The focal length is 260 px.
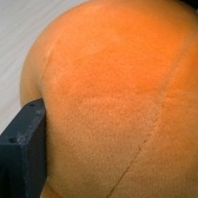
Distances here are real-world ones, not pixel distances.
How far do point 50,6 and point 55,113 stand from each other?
1.283ft

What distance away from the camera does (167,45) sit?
82 mm

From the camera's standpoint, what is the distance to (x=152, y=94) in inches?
3.02

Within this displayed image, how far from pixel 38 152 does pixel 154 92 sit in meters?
0.04

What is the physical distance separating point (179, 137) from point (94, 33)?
0.04 metres

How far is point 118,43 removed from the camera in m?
0.08

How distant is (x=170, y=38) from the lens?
0.275 ft

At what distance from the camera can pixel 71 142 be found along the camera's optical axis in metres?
0.08

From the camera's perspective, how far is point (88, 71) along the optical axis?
0.08 metres

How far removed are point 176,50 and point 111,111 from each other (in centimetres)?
2.9

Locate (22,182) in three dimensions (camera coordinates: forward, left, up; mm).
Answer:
(69, 20, -22)

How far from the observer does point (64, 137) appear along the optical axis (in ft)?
0.26

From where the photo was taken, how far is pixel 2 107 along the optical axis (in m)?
0.27

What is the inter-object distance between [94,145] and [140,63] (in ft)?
0.10

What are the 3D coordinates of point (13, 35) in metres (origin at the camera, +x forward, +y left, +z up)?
(0.382, 0.127, 0.094)

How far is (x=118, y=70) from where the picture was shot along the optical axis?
80 mm

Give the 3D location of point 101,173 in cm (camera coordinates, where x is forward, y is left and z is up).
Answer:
(7.6, -0.1, -2.2)
